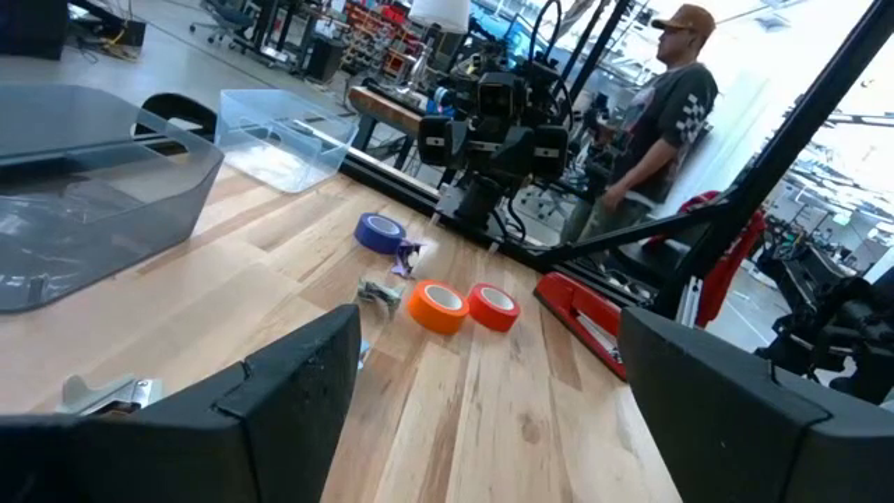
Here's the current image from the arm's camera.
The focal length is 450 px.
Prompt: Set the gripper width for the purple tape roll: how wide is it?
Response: around 5.9 centimeters

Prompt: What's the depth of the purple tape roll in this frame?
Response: around 55.4 centimeters

